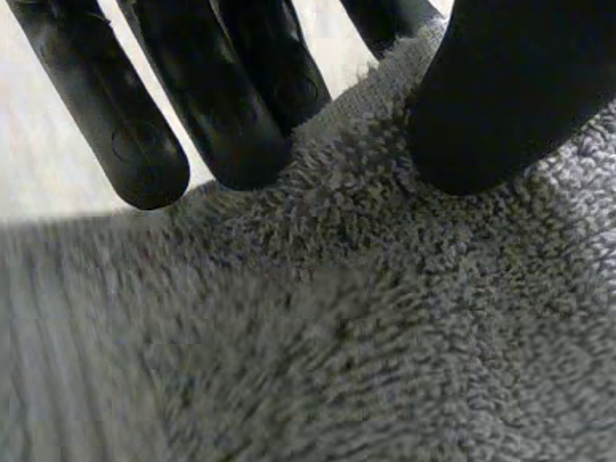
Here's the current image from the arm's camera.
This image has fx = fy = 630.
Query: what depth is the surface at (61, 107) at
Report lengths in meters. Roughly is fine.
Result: About 0.63 m.
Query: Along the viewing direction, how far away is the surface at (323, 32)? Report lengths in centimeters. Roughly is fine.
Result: About 70 cm.
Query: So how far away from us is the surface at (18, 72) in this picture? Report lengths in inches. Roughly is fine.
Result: About 24 in.
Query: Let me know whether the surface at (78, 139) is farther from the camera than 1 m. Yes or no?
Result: No.
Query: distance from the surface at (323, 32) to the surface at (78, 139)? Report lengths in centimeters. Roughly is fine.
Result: About 29 cm.
